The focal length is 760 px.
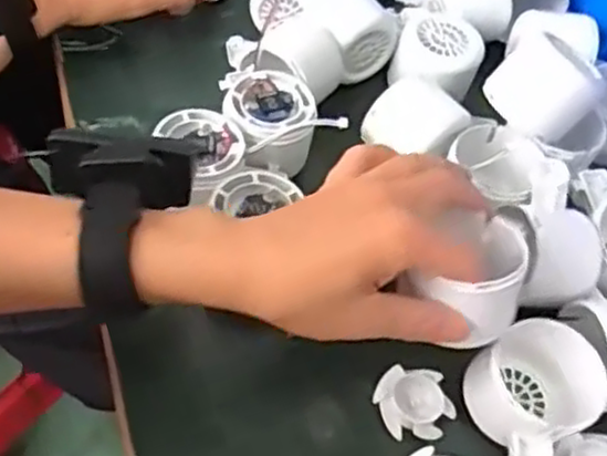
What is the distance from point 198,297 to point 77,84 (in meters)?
0.291

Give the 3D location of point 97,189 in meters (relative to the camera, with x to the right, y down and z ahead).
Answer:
(-0.095, -0.018, 0.342)

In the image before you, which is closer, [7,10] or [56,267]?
[56,267]

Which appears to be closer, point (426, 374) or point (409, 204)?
point (409, 204)

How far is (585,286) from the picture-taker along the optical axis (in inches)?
17.50

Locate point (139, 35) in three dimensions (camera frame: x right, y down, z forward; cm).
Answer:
(-12.4, -14.6, 57.1)

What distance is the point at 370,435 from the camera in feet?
1.363

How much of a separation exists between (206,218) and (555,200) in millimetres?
212

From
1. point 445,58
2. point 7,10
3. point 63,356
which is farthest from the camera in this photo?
point 63,356

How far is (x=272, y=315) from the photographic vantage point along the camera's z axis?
0.335 meters

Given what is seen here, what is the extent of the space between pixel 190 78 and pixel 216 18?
0.050m

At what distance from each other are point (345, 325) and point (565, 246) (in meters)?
0.162

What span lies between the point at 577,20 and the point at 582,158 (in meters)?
0.127

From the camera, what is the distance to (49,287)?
0.327m

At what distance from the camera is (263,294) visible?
0.327m

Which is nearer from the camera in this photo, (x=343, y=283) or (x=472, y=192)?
(x=343, y=283)

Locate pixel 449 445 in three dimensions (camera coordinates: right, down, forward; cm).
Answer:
(7.7, 11.6, 41.2)

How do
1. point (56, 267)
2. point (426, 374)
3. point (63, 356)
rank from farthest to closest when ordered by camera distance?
point (63, 356), point (426, 374), point (56, 267)

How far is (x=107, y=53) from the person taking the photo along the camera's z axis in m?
0.557

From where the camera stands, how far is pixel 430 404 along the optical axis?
42.0 cm

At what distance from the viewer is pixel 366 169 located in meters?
0.381

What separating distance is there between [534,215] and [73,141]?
0.256m

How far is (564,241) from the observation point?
1.448ft
